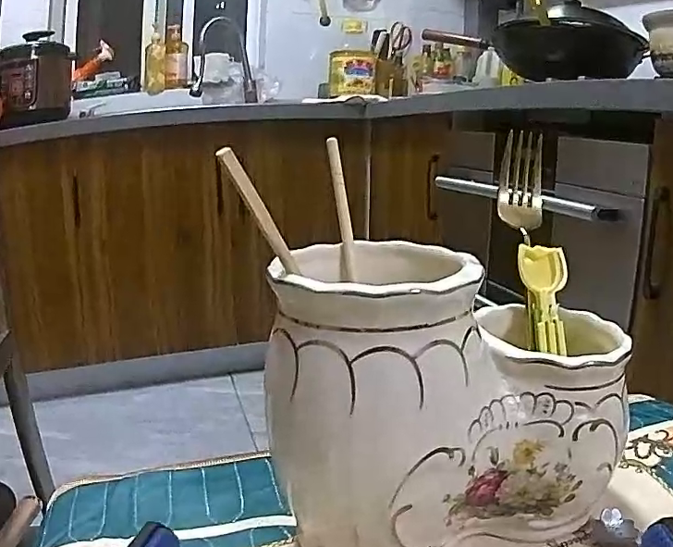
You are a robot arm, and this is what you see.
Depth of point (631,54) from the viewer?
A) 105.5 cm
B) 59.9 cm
A) 105.5 cm
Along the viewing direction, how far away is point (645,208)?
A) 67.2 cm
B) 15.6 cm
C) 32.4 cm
A) 67.2 cm
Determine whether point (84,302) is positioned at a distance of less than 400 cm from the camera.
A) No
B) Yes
B) Yes
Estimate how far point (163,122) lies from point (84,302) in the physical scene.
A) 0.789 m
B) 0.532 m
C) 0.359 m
B) 0.532 m
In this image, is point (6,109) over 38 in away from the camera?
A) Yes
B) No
A) Yes
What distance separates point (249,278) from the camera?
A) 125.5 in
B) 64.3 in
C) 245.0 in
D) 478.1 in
B) 64.3 in
